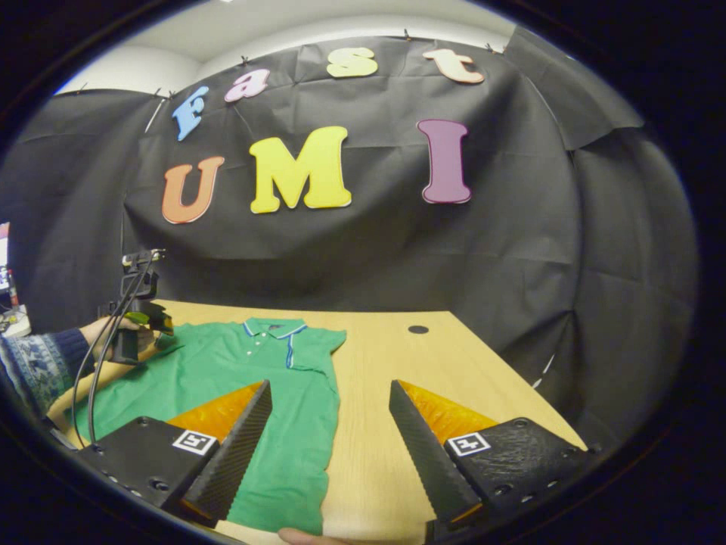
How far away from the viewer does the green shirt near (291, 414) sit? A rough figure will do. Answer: 0.28 meters
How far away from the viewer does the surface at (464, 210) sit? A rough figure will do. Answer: 0.65 meters
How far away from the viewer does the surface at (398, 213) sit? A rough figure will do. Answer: 0.69 meters
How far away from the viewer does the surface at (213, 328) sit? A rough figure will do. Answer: 0.52 meters
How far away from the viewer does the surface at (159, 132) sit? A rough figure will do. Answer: 0.69 meters
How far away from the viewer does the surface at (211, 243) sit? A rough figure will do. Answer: 0.74 meters
